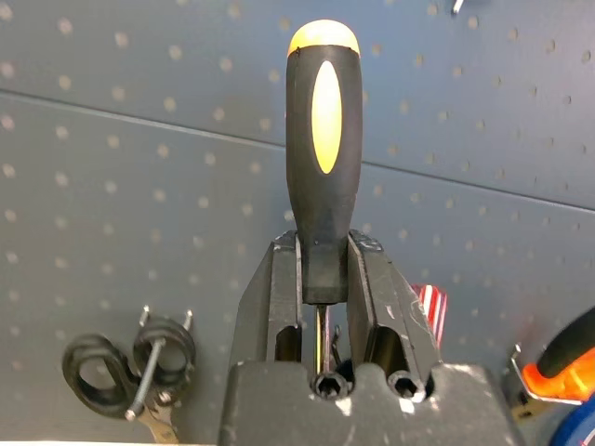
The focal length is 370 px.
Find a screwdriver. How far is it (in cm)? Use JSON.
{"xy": [323, 123], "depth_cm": 10.7}
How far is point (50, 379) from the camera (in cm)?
22.2
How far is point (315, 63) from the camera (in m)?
0.106
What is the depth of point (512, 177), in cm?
22.7
